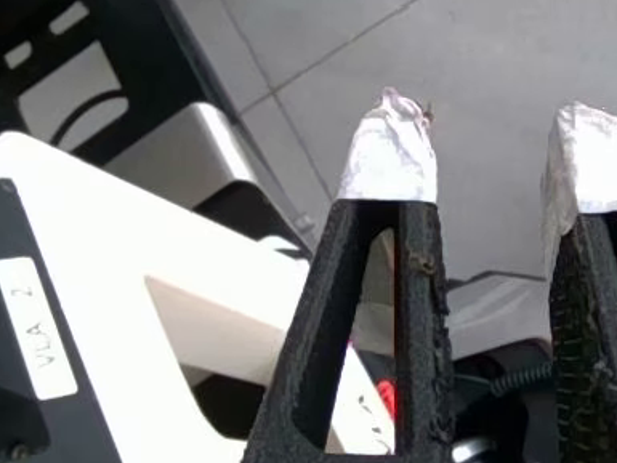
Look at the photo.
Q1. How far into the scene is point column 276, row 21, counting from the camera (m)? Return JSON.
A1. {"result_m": 1.634}

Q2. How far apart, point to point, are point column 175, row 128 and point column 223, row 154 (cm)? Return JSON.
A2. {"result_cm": 3.5}

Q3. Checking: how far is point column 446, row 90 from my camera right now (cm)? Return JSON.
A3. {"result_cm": 148.1}

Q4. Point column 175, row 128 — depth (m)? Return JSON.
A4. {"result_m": 0.555}

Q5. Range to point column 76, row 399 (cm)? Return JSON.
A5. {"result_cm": 28.2}

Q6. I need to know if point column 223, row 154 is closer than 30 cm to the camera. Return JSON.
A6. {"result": false}

